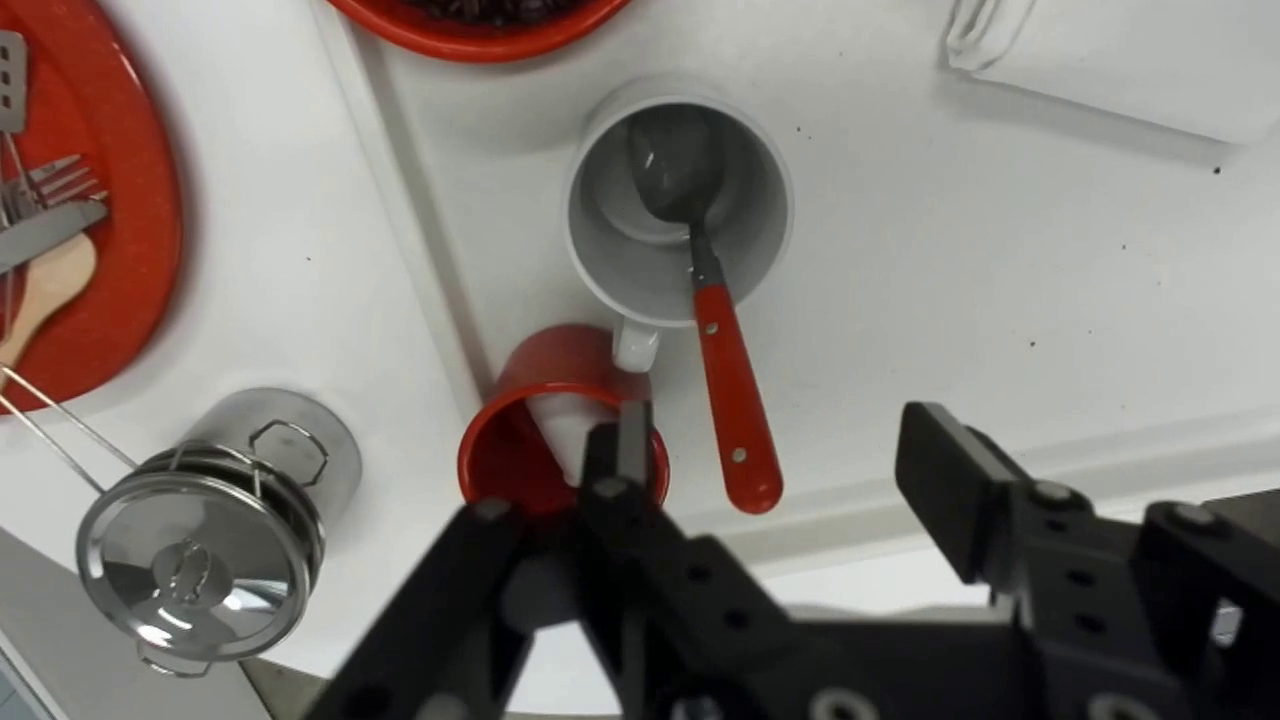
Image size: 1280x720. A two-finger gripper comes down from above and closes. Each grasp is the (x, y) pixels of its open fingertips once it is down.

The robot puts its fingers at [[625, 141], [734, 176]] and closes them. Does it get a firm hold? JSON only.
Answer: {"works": false, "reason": "too_narrow"}

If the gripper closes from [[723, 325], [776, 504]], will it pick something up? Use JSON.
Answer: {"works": true}

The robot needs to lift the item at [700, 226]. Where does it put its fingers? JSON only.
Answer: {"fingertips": [[560, 136], [797, 181]]}

